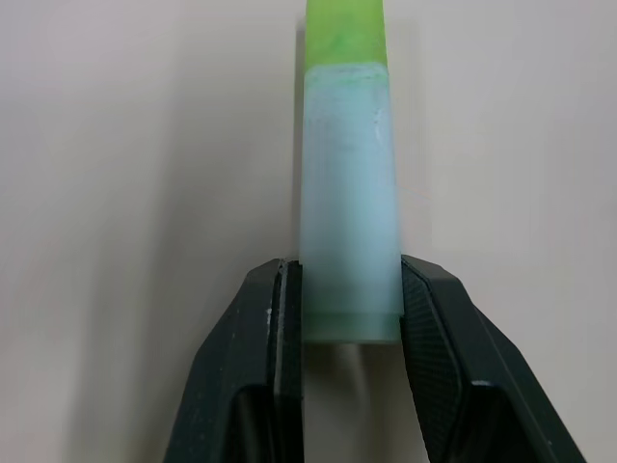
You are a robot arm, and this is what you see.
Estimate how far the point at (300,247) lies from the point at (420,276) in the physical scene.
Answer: 28 millimeters
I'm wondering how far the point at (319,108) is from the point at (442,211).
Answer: 46 millimeters
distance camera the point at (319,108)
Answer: 93 millimeters
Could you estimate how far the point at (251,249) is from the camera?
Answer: 105 millimeters
